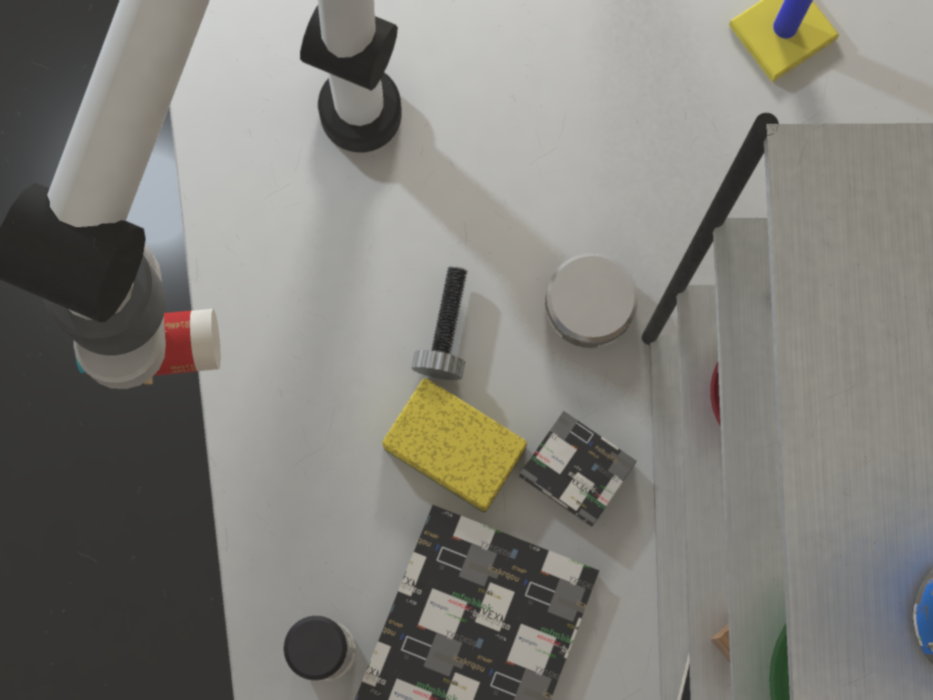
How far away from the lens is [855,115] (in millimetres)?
1596

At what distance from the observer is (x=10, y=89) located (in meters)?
2.425

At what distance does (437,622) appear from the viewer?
1.482 m

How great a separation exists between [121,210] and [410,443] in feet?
1.974

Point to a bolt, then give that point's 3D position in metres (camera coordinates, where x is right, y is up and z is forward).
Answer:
[445,333], at (-0.020, 0.016, 1.517)

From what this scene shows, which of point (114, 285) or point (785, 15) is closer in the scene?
point (114, 285)

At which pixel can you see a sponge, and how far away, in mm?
[454,445], 1497 mm

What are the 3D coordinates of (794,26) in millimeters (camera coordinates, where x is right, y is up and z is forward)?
(312, 307, 1567)

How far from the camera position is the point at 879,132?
96.0 centimetres

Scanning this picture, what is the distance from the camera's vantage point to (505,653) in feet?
4.844

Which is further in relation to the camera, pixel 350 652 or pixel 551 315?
pixel 551 315

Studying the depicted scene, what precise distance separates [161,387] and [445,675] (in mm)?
988

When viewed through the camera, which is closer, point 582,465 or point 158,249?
point 582,465

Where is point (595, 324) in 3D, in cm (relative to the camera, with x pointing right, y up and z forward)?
(11.9, 2.3, 151.7)

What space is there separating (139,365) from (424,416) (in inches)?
18.66

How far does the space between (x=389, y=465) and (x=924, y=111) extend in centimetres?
62.0

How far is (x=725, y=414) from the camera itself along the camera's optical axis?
112.6 centimetres

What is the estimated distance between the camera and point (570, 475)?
1.498 meters

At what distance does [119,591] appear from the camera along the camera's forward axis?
228.1 cm
